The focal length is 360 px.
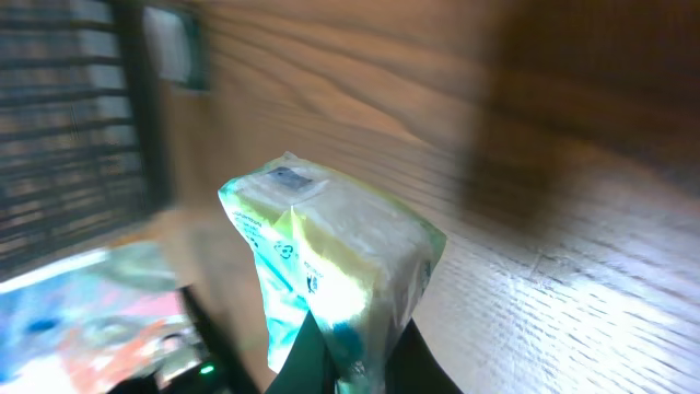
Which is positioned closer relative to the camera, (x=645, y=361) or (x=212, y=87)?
(x=645, y=361)

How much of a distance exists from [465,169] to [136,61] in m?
0.446

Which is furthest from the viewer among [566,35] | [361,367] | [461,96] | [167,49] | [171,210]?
[171,210]

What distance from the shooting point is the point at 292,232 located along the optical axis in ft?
0.271

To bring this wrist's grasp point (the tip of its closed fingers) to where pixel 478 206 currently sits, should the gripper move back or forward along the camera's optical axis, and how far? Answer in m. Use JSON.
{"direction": "forward", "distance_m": 0.036}

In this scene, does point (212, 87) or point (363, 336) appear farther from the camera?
point (212, 87)

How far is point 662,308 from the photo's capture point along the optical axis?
0.095 metres

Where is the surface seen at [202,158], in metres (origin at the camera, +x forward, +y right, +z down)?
(0.376, -0.153, -0.040)

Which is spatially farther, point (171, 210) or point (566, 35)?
point (171, 210)

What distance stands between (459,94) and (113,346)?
119.8cm

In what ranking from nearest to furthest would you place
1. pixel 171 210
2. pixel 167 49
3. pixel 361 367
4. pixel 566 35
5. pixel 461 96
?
pixel 361 367
pixel 566 35
pixel 461 96
pixel 167 49
pixel 171 210

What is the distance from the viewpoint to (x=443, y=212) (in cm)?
14.4

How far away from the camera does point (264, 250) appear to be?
9.3 cm

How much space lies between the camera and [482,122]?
121mm

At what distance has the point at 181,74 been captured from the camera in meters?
0.293

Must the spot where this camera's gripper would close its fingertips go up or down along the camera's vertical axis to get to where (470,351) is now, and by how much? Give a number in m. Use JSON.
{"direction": "down", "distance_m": 0.032}

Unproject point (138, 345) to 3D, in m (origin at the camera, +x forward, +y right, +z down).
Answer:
(1.025, -0.608, 0.437)

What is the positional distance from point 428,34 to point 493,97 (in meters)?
0.035

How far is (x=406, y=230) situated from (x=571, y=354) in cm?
8.4

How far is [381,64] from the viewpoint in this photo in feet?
0.492

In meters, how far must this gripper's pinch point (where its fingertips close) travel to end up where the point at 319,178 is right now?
0.040

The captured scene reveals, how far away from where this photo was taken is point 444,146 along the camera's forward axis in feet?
0.447

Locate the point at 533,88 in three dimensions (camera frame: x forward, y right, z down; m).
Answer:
(0.106, 0.056, -0.032)

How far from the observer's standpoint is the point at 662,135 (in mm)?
86

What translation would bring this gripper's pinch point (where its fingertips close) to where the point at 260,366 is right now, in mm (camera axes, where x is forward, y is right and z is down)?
(316, -100, 164)

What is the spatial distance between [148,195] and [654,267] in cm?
54.7
